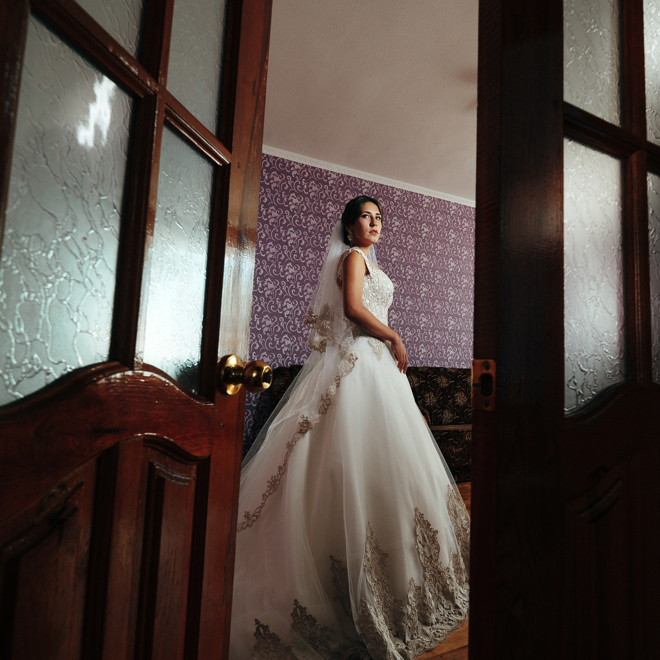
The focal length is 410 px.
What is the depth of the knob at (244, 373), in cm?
63.3
